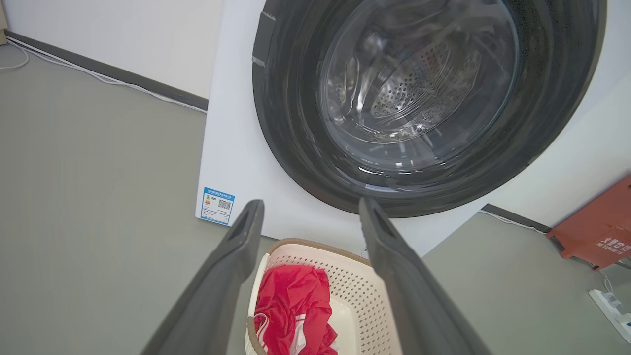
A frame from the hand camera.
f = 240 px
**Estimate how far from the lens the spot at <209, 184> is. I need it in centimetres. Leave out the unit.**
51.7

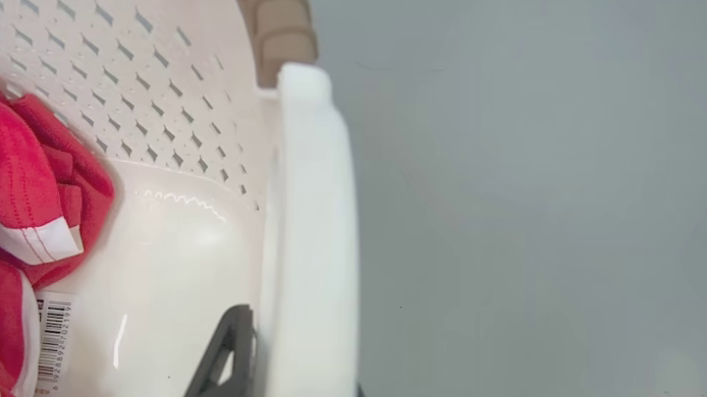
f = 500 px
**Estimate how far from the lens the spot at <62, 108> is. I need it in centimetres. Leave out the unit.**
17.4

